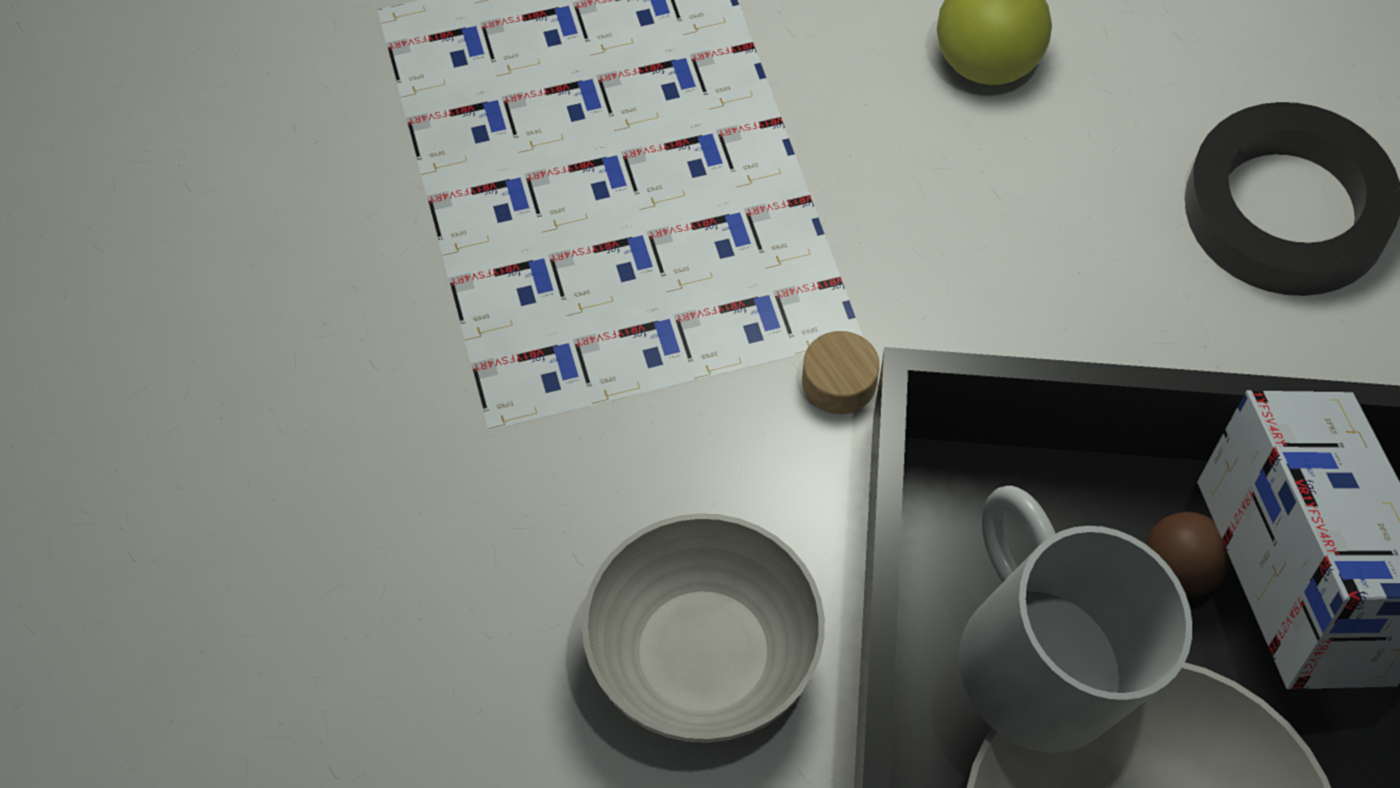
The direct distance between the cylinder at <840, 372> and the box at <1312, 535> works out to 26.7 cm.
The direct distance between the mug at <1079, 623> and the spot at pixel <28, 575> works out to 53.1 cm.
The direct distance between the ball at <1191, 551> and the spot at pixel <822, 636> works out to 18.8 cm.
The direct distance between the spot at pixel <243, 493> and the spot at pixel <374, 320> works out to 12.2 cm.
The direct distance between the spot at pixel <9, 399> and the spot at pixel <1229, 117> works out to 69.2 cm.
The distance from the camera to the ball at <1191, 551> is 102.5 cm.
